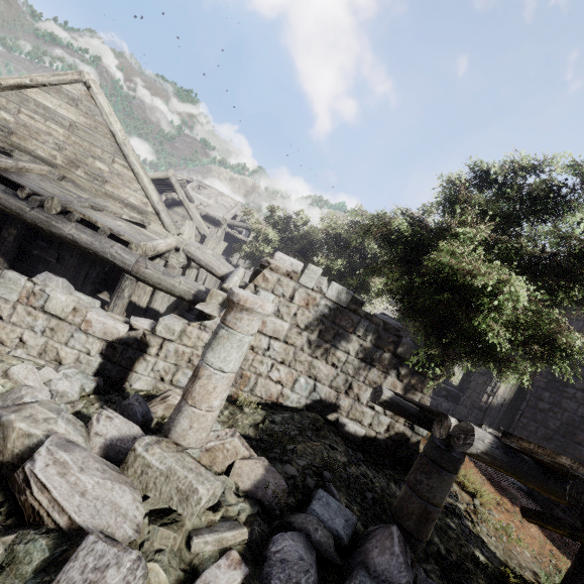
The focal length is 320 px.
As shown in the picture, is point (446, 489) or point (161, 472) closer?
point (161, 472)

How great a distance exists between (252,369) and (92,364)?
3020 mm

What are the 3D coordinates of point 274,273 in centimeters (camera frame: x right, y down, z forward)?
(-35, -36, 658)

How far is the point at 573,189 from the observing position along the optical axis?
677 cm

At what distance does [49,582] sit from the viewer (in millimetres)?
2344

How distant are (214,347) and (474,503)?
26.2 ft

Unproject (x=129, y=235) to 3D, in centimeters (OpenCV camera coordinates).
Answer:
(-423, -145, 842)

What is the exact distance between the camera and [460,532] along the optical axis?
6343 millimetres

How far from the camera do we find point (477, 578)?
534 centimetres

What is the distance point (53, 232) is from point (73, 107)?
15.5 feet

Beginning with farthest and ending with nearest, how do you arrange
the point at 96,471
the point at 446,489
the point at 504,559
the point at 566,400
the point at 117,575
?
the point at 566,400 > the point at 504,559 > the point at 446,489 > the point at 96,471 > the point at 117,575

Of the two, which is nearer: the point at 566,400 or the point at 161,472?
the point at 161,472

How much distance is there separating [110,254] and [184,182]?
13444 millimetres

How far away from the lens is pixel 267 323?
21.4 feet

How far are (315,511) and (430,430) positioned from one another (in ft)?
7.49

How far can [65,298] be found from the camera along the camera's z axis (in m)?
5.76

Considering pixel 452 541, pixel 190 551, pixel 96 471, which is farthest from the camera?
pixel 452 541

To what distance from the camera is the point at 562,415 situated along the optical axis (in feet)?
36.7

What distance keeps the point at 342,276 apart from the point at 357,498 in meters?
16.2

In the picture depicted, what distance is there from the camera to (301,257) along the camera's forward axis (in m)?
21.9

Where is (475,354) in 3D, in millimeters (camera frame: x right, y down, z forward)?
(4152, 1428, 7292)

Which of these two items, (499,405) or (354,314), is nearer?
(354,314)

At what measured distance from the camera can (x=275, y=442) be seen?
523 centimetres
